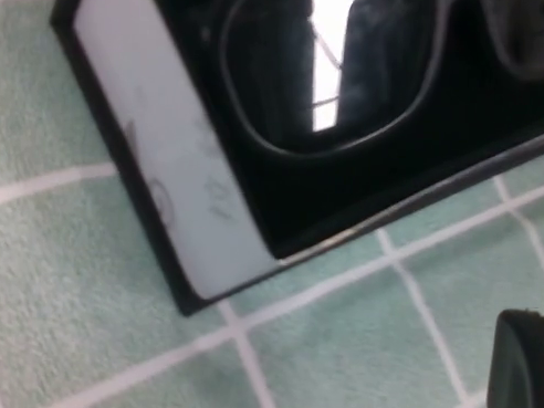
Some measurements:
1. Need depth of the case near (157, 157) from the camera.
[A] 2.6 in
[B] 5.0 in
B
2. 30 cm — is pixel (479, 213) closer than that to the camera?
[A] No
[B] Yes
B
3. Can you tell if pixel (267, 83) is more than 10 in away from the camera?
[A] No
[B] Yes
A
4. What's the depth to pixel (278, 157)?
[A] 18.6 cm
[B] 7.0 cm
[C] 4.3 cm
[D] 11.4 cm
D
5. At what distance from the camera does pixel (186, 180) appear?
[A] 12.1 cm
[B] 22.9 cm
A
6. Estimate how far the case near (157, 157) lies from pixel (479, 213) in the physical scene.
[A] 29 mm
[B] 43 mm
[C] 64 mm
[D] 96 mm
D
